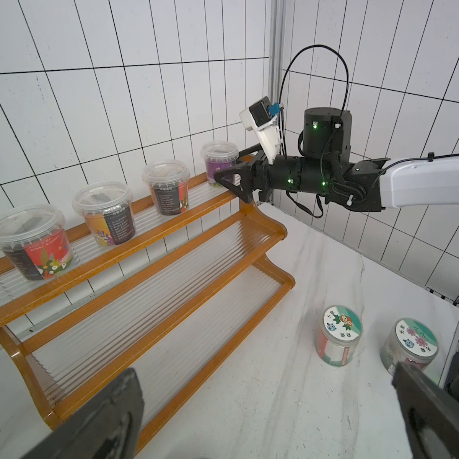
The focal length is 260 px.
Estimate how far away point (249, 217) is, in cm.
61.6
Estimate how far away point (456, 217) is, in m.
0.642
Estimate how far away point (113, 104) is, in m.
0.531
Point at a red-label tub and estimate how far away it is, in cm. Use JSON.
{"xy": [29, 242], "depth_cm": 27.4}
